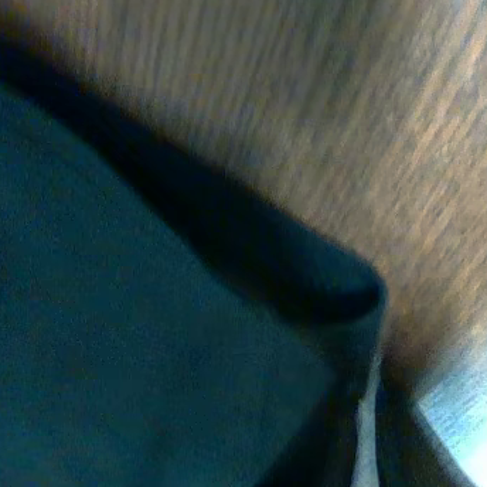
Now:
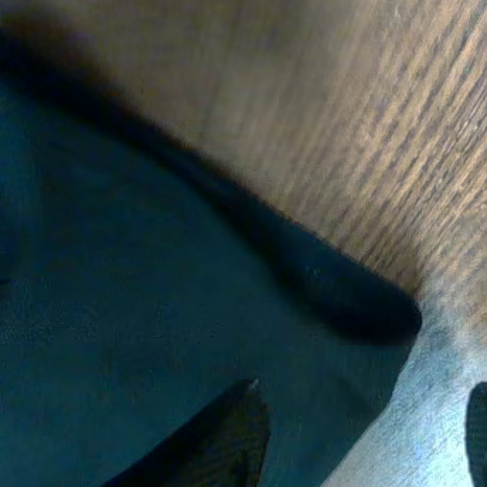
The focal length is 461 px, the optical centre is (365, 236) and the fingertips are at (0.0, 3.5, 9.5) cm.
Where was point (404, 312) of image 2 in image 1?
[364, 284]
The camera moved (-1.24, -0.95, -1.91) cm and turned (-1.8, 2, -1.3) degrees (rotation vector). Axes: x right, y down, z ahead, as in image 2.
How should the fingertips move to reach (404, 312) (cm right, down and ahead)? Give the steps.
Match in image 1: (364, 284)
Lens distortion: small
With the camera's turn undone = (364, 284) rotated by (1.8, -2, 1.3) degrees = (347, 269)
Shift in x = 347 - 404 = -57 px
Pixels from centre = 347 - 365 = -18 px
Depth = (focal length * move right - pixels from centre * move ahead) / shift = (461 * (-1.24) - (-18) * (-1.91)) / (-57) = (-571.64 - 34.38) / (-57) = -606.02 / (-57) = 10.6 cm
Right of the camera = (x - centre x) * depth / focal length = (404 - 365) * 10.6 / 461 = 0.9 cm
Down from the camera = (y - centre y) * depth / focal length = (312 - 236) * 10.6 / 461 = 1.7 cm
From the fingertips = (right, down, depth) - fingertips = (0.9, 1.7, 10.6) - (0.0, 3.5, 9.5) = (0.9, -1.8, 1.1) cm
If I closed now, would that point be between the fingertips? no
